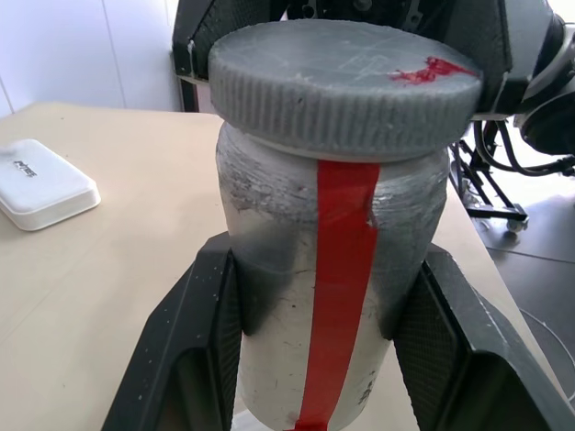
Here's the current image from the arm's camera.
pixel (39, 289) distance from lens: 30 cm
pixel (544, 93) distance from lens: 23 cm
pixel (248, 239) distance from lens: 7 cm
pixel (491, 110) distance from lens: 6 cm
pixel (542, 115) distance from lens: 25 cm
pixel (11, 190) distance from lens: 38 cm
